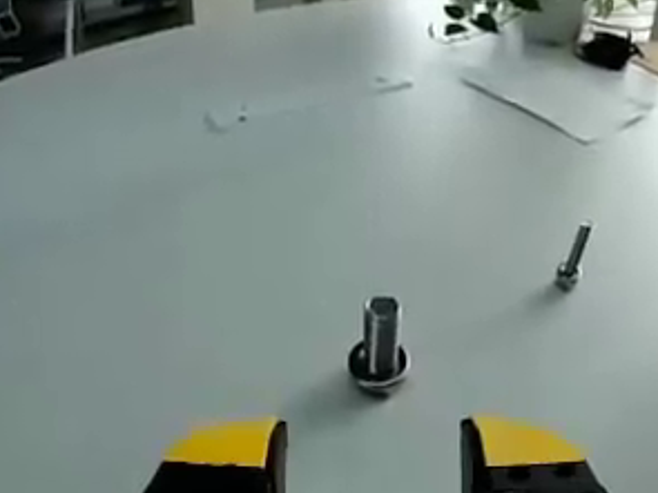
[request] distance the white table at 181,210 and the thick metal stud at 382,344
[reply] about 26.2 cm
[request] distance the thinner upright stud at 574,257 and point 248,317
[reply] about 24.3 cm
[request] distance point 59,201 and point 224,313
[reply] about 27.0 cm
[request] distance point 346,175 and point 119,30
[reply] about 440.2 cm
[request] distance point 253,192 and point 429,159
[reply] about 18.9 cm
